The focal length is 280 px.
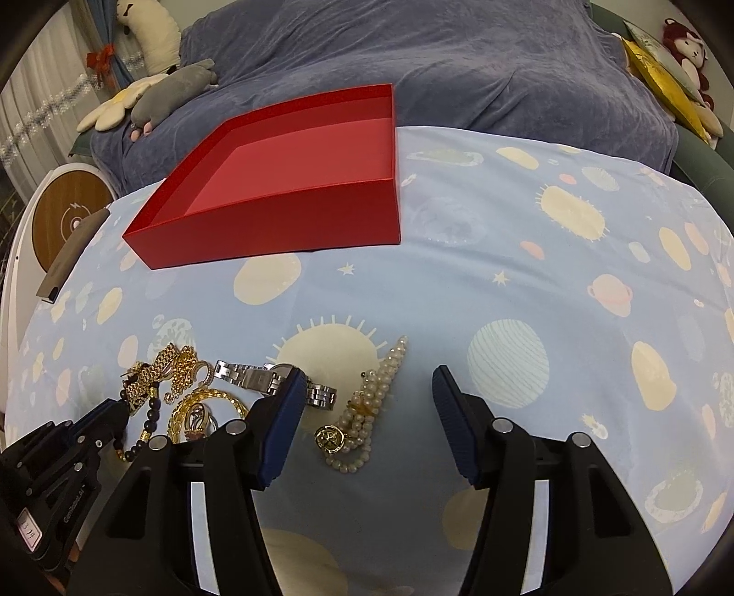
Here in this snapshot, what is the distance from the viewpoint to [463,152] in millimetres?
239

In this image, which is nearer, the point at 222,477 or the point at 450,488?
the point at 222,477

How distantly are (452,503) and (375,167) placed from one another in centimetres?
25.6

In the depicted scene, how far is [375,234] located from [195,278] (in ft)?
0.479

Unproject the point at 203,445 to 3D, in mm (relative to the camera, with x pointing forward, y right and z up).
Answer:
(67, -50, -45)

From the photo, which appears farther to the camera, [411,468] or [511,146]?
[511,146]

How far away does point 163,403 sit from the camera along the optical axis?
5.42 inches

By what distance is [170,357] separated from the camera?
15.6 cm

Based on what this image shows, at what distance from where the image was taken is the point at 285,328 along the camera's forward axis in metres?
0.159

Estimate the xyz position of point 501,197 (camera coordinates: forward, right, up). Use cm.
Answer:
(19.6, 10.7, 8.0)

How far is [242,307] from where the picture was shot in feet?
0.563

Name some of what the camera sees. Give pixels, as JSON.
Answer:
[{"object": "pearl bracelet", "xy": [367, 407]}]

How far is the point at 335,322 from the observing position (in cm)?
15.6

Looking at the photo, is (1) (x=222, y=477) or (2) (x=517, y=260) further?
(2) (x=517, y=260)

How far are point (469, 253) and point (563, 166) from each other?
0.190 m

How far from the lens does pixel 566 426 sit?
103mm

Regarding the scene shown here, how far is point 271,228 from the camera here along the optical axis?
0.564 feet

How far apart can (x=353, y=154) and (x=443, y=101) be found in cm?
48.9
